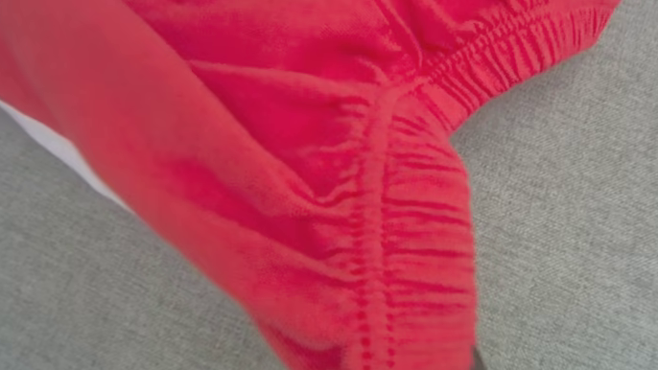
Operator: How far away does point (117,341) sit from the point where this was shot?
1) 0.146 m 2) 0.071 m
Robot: 1
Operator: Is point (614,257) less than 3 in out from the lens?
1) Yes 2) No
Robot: 2
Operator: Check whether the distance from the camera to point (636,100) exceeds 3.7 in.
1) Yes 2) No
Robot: 1
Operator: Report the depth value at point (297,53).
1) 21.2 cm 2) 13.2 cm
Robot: 2
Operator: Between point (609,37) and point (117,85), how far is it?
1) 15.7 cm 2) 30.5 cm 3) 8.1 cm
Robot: 1
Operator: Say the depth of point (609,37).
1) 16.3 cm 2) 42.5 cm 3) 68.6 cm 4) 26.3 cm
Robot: 1
